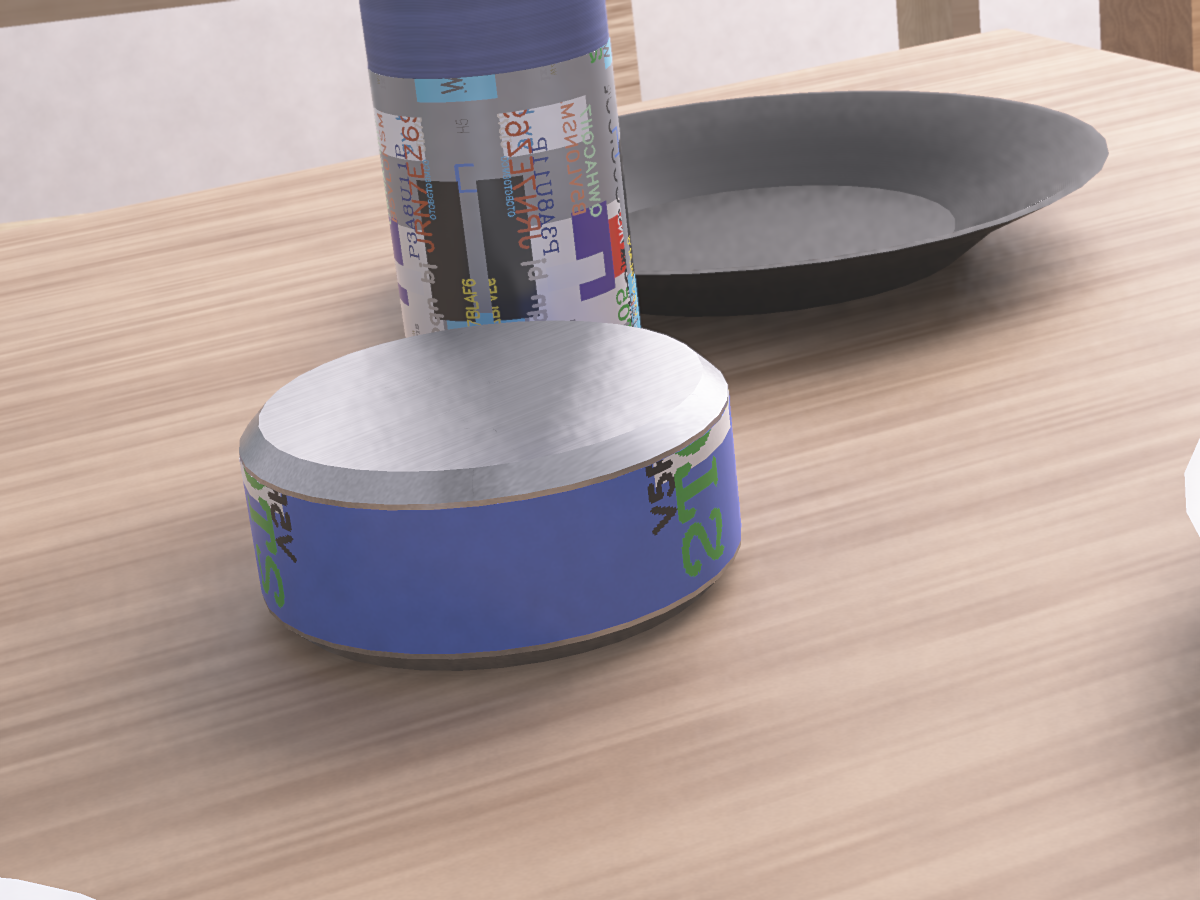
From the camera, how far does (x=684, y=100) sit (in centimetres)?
79.2

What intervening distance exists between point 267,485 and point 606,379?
6.1cm

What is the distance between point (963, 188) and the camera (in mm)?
627

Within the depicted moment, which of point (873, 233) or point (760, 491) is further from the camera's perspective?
point (873, 233)

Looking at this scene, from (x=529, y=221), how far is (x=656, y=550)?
0.320 ft

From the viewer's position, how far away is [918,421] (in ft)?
1.61

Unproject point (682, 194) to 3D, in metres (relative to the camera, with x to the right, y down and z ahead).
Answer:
(0.022, -0.068, 0.660)

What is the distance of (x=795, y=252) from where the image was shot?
1.967ft

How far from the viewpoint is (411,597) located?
39.7 cm

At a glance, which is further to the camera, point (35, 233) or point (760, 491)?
point (35, 233)

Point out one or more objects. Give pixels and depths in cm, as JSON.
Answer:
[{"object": "plate", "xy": [832, 192], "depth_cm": 64.9}]

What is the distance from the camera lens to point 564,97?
1.551ft

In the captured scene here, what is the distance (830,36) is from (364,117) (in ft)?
1.92

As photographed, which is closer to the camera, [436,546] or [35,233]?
[436,546]

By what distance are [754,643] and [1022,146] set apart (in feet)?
0.86

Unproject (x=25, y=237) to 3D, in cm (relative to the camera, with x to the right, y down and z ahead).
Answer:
(-16.5, -6.1, 71.4)

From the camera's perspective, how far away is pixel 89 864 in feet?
1.17

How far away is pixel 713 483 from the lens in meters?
0.41
